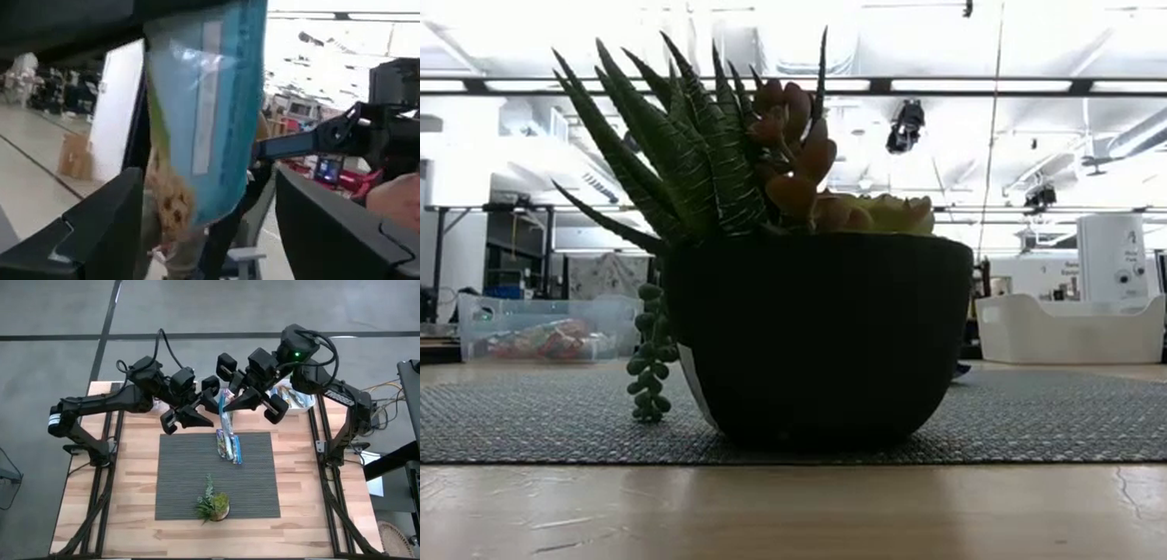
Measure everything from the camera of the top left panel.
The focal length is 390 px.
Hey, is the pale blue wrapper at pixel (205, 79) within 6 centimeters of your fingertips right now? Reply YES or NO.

YES

